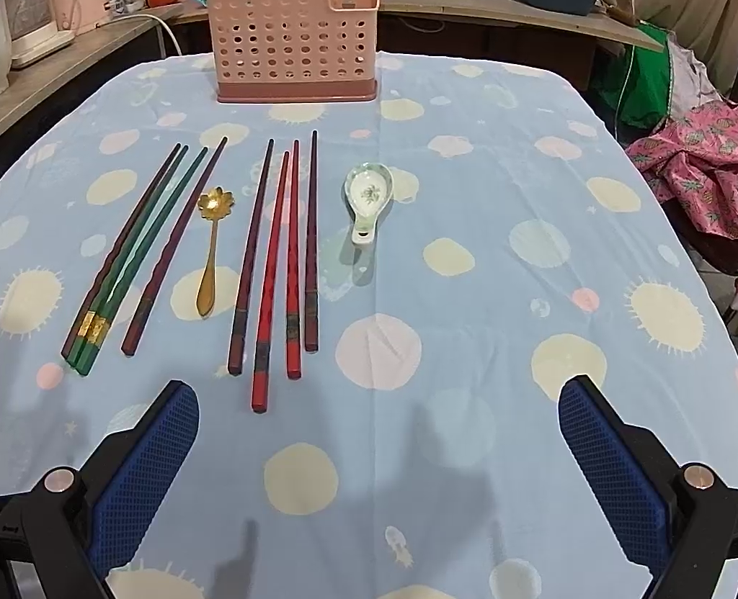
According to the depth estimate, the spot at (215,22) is 39 cm from the camera.
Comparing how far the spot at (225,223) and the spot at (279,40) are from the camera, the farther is the spot at (279,40).
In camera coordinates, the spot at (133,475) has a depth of 8 cm.
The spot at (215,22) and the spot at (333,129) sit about 19 cm from each other.
